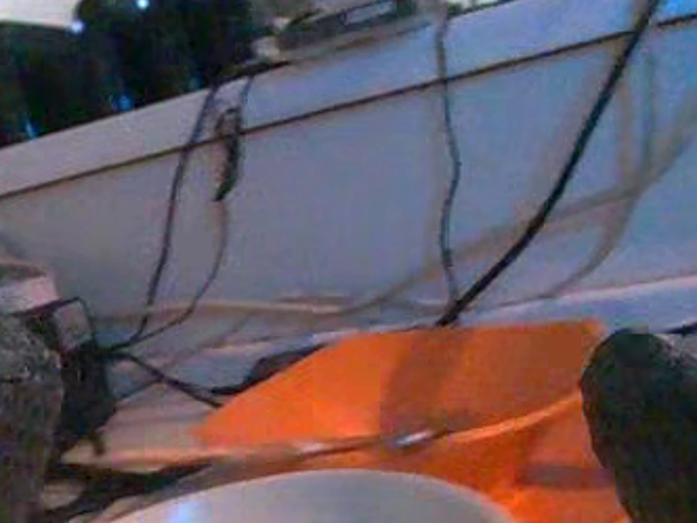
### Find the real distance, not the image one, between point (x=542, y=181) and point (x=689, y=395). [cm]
About 48 centimeters apart.

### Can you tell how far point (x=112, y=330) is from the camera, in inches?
It's roughly 26 inches from the lens.

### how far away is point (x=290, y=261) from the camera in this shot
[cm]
61 centimeters or so.

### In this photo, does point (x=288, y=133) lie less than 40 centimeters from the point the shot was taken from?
No.

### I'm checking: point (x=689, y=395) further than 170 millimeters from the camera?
No.

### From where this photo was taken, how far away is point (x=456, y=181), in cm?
The camera is 57 centimeters from point (x=456, y=181).

